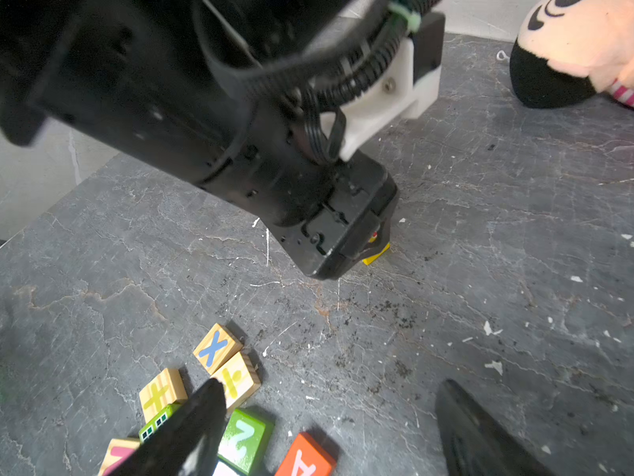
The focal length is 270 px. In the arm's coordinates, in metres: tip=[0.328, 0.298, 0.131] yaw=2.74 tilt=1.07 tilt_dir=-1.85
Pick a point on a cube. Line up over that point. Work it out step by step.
Cube: at (243, 445)
Spot straight below the gripper: (371, 410)
Gap right in the image ≈ -0.091 m
Gap up in the image ≈ -0.020 m
Image right, in the arm's axes = (cos(yaw), sin(yaw)) = (cos(2.74), sin(2.74)) = (-0.920, 0.391)
Image up, in the arm's axes = (-sin(yaw), cos(yaw)) = (-0.391, -0.920)
Move = gap right * image right + gap up * image up = -0.091 * (-0.920, 0.391) + (-0.020) * (-0.391, -0.920) = (0.092, -0.017) m
Target = tip + move = (0.328, 0.298) + (0.092, -0.017) = (0.420, 0.281) m
Distance to move = sqrt(0.092^2 + (-0.017)^2) = 0.094 m
Lined up before moving (within 0.02 m)? 0.094 >= 0.02, so no
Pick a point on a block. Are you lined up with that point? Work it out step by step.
Block: at (219, 346)
Spot straight below the gripper: (371, 410)
Gap right in the image ≈ -0.126 m
Gap up in the image ≈ 0.044 m
Image right, in the arm's axes = (cos(yaw), sin(yaw)) = (cos(2.74), sin(2.74)) = (-0.920, 0.391)
Image up, in the arm's axes = (-sin(yaw), cos(yaw)) = (-0.391, -0.920)
Move = gap right * image right + gap up * image up = -0.126 * (-0.920, 0.391) + 0.044 * (-0.391, -0.920) = (0.099, -0.090) m
Target = tip + move = (0.328, 0.298) + (0.099, -0.090) = (0.427, 0.208) m
Distance to move = sqrt(0.099^2 + (-0.090)^2) = 0.134 m
Lined up (within 0.02 m)? 0.134 >= 0.02, so no
